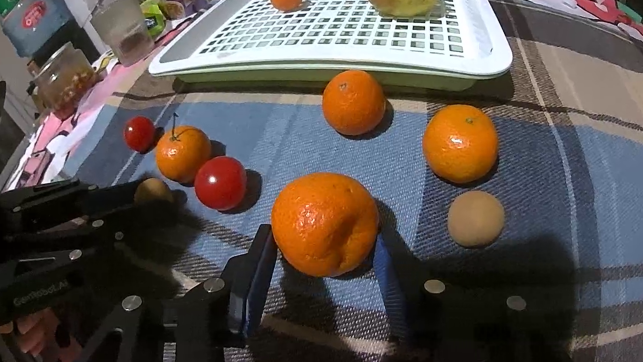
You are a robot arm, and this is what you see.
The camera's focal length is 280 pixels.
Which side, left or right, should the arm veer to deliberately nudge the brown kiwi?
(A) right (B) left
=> B
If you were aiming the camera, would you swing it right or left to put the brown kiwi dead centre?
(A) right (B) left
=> B
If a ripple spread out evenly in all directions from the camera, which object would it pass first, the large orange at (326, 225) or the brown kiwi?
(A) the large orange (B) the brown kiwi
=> A
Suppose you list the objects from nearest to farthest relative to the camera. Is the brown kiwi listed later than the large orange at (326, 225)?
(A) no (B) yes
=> B
